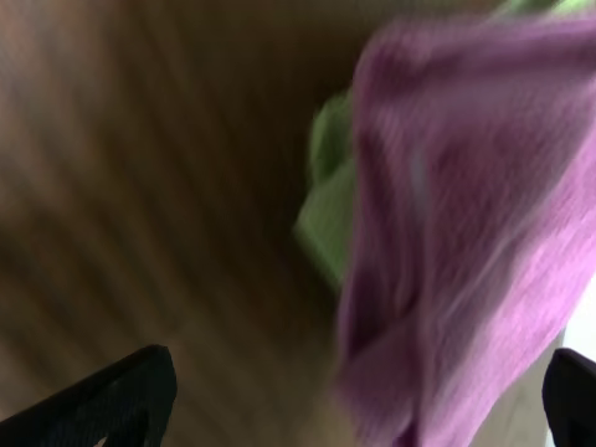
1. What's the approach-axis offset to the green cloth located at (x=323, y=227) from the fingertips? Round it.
~4 cm
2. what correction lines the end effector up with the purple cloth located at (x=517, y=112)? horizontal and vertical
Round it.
right by 4 cm and up by 5 cm
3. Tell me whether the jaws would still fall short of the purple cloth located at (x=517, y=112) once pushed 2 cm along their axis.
yes
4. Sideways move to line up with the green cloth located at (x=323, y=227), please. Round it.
left by 1 cm
